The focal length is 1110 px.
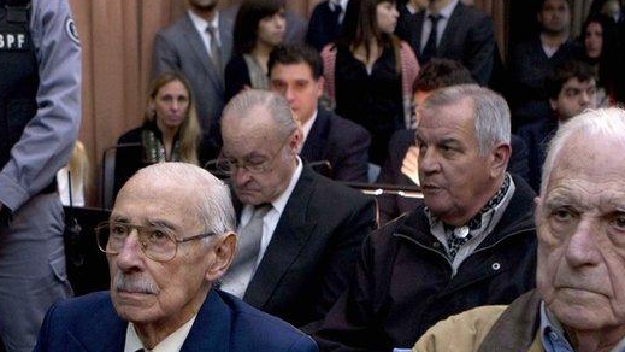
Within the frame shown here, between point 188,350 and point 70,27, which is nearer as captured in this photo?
point 188,350

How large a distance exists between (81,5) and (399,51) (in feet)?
5.00

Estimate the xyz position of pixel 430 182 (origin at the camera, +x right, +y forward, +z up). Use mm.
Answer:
(269, 2585, -16)

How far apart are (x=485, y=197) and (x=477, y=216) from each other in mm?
52

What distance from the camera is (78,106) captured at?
10.2ft

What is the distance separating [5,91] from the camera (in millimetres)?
2992

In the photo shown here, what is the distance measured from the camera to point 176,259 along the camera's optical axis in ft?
6.32

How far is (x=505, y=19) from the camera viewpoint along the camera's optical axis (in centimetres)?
850

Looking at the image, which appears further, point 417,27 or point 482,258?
point 417,27

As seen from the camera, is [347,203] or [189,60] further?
[189,60]

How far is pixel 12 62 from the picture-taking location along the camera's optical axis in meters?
3.00

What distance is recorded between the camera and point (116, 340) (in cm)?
189

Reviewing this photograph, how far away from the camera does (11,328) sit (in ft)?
9.81

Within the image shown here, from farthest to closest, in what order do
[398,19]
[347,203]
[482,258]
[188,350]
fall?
[398,19] → [347,203] → [482,258] → [188,350]

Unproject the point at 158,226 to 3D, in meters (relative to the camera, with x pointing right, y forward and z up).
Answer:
(-0.27, 1.94, -0.09)

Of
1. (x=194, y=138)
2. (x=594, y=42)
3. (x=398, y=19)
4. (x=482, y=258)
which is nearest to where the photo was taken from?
(x=482, y=258)

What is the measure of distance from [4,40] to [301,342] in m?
1.53

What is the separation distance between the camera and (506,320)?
1.77m

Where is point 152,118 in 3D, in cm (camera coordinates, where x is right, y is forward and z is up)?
(-71, 493, 26)

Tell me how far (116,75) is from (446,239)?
2.98 meters

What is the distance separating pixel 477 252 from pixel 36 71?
1.35m

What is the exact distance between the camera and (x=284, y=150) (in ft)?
10.1

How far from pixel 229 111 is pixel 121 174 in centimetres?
182
